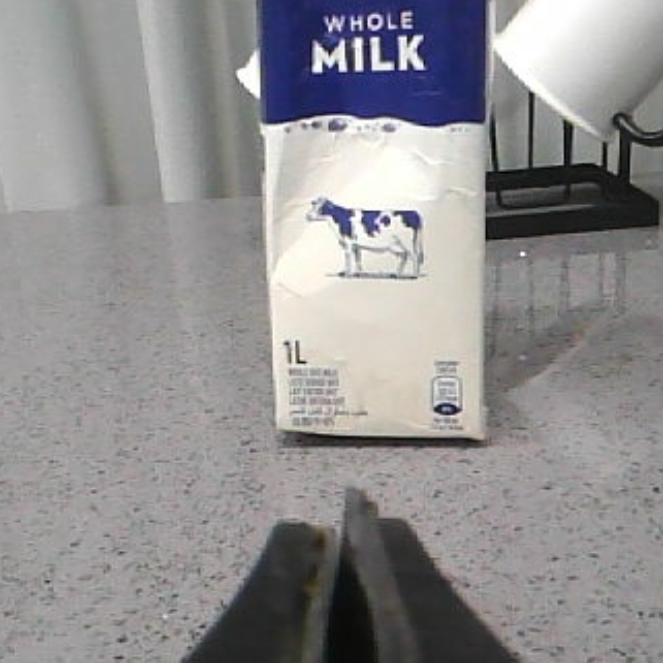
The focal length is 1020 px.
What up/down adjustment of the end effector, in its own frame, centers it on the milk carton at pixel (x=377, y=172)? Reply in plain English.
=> Approximately 1.3 centimetres up.
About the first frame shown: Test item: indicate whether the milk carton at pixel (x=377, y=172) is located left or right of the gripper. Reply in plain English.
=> Right, as far as I can tell.
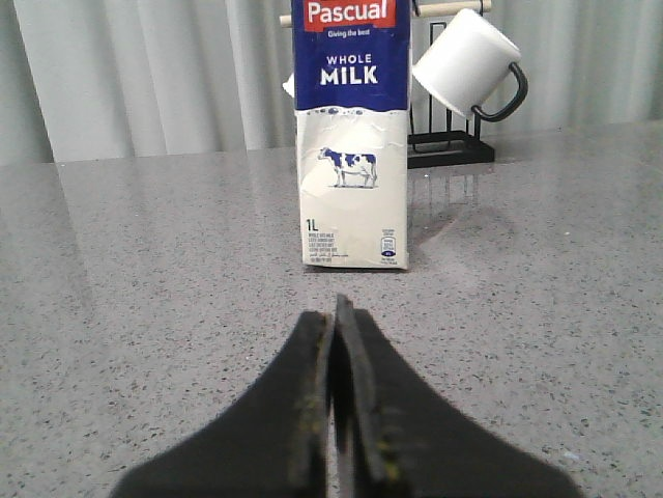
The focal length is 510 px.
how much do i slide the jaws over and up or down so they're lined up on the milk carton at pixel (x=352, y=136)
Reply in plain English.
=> Jog 1.7 centimetres right and 1.3 centimetres up.
